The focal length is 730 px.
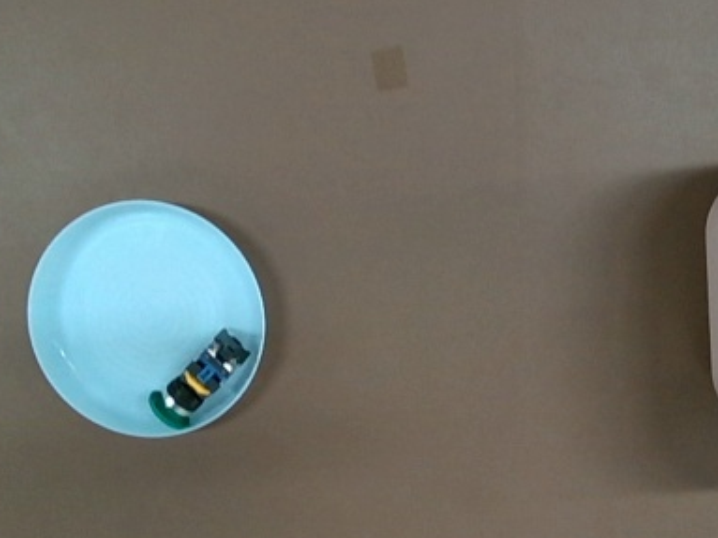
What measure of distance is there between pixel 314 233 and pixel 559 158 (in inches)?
7.74

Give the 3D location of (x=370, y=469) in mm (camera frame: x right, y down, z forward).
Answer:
(10, 163, 585)

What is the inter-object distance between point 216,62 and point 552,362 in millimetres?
347

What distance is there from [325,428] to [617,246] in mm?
272

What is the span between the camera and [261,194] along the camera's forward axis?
570mm

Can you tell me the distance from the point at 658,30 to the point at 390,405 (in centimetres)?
35.1

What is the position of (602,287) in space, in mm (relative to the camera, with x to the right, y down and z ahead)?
(190, 15, 555)

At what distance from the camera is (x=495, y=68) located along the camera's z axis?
0.546 metres

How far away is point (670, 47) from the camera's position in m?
0.533

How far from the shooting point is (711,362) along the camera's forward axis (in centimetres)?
55.3

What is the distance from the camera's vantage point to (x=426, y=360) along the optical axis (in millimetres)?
573

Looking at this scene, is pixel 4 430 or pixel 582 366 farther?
pixel 4 430

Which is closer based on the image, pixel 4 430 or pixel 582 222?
pixel 582 222

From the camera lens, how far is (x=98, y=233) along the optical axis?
577mm

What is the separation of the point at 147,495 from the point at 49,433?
0.095 metres

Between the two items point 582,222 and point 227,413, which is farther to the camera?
point 227,413

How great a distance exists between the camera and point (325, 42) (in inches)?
21.82

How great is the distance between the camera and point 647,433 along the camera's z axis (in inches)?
22.19

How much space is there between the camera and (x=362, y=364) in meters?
0.577

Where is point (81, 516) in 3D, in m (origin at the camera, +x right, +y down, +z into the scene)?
(-0.231, 0.207, 0.610)

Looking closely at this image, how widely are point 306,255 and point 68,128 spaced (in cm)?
20.9
